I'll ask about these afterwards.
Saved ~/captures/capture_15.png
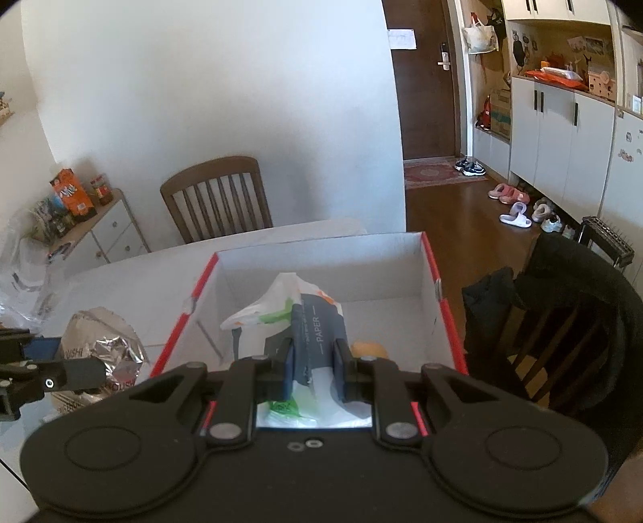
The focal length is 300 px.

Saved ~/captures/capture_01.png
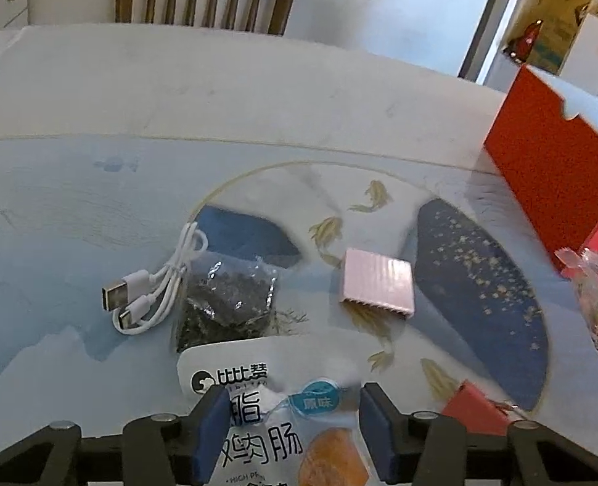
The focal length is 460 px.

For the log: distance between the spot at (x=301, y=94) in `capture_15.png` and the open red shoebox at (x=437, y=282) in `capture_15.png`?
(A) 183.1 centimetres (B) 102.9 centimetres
B
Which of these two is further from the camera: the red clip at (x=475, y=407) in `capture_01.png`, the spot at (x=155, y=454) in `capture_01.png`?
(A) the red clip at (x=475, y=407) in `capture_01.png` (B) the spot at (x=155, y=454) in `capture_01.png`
A
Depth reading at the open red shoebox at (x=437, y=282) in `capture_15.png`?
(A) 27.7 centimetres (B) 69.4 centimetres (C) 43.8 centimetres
A
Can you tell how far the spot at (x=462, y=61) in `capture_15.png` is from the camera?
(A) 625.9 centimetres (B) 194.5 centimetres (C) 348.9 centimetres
B
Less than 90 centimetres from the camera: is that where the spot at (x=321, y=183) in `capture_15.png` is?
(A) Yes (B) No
B
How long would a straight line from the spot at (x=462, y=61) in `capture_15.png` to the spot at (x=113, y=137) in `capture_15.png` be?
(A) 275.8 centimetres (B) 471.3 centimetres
A
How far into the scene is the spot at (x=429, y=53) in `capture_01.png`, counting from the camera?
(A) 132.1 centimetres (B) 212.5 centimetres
A
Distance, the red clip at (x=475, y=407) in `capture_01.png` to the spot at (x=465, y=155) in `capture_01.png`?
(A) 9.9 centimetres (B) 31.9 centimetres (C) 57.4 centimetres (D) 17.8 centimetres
B
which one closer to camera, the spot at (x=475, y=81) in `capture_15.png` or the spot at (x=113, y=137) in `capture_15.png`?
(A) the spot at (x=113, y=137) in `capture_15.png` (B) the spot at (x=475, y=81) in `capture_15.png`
A
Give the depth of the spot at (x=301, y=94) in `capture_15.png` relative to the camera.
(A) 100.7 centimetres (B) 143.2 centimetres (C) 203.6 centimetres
A
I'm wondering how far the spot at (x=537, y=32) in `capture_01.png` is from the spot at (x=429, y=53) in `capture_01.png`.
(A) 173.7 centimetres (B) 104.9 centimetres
A
